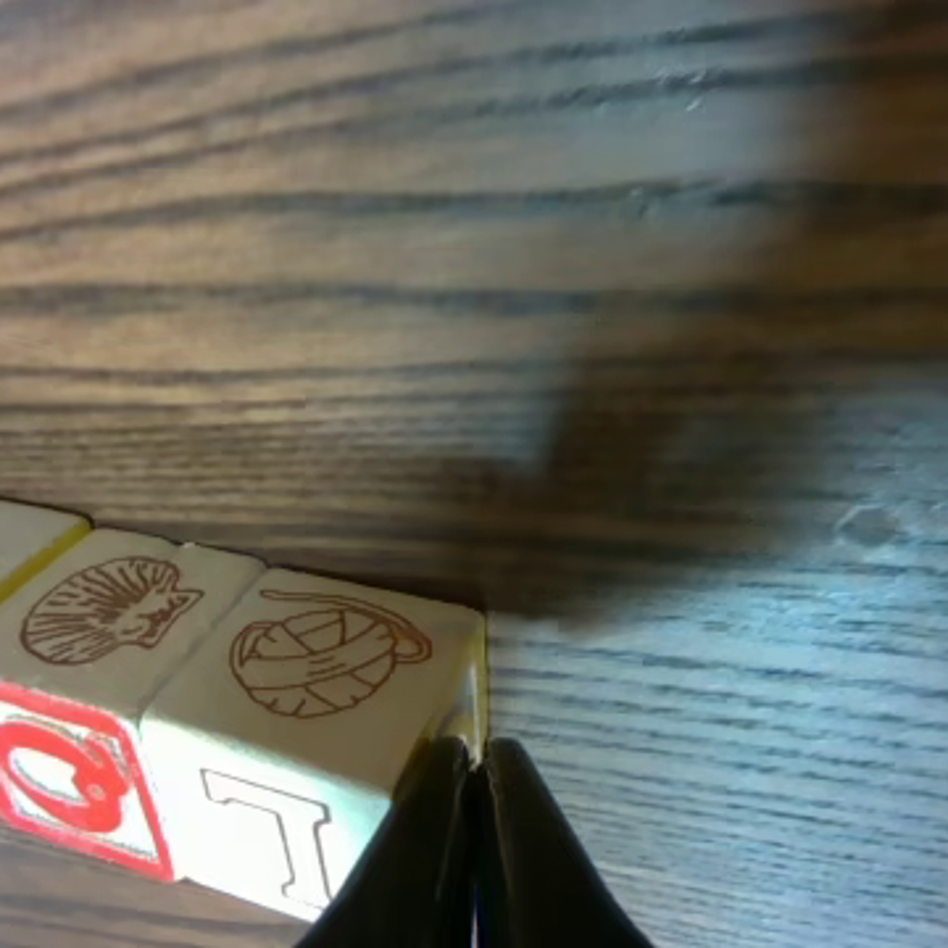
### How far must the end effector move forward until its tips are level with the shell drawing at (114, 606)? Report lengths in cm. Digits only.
2.0

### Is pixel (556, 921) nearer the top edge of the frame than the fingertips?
no

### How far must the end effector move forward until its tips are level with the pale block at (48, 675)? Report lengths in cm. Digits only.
0.9

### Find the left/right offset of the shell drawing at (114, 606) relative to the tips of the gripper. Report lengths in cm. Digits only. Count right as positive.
-4.5

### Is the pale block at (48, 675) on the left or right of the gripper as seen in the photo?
left

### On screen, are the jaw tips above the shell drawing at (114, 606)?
no

